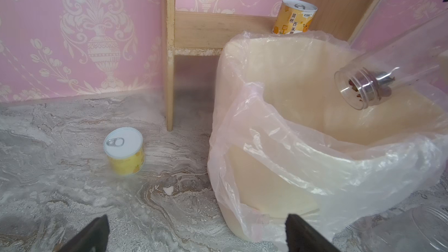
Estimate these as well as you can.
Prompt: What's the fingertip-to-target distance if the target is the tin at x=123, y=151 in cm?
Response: Around 29.8 centimeters to the tin at x=123, y=151.

